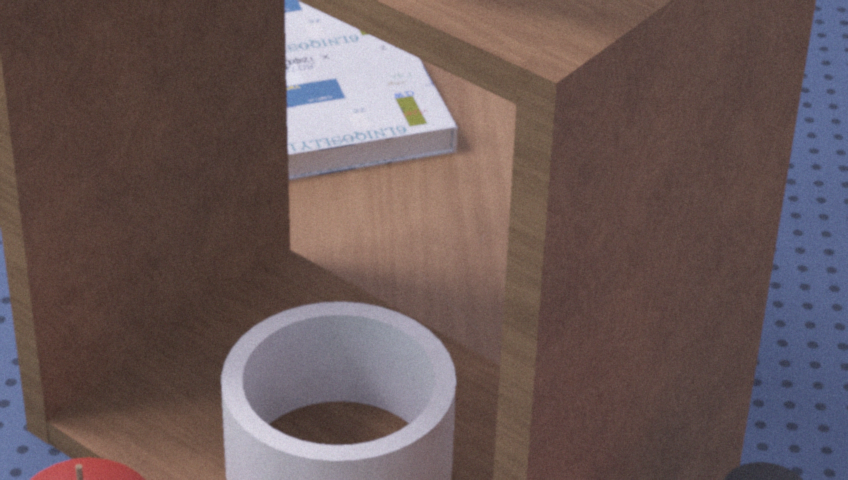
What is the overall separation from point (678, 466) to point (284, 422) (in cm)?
17.8

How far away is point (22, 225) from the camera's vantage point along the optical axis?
0.807m

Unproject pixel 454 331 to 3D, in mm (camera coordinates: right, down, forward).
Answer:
(14, 41, 942)

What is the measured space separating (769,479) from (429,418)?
0.505ft

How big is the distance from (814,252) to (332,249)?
22.8 cm

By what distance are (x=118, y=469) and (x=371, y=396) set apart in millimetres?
130

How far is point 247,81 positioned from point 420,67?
0.684ft

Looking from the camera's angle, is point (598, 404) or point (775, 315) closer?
point (598, 404)

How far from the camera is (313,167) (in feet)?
3.375

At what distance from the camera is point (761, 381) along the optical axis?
92.1cm

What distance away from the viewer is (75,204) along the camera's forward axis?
827 mm

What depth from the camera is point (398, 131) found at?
1033 millimetres

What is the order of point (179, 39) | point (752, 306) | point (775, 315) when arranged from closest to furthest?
point (752, 306), point (179, 39), point (775, 315)

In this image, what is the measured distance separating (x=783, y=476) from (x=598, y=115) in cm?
16.7

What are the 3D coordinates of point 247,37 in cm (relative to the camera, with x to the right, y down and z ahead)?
(-7.3, -8.4, 87.1)

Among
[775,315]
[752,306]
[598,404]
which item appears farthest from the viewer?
[775,315]

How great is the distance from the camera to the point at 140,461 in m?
0.855

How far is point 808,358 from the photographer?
0.934 m

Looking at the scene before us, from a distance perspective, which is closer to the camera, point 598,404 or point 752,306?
point 598,404

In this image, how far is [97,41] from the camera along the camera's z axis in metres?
0.796

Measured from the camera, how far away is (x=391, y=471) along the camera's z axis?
80.1cm

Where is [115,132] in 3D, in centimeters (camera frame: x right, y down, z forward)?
(-12.2, -4.2, 82.8)
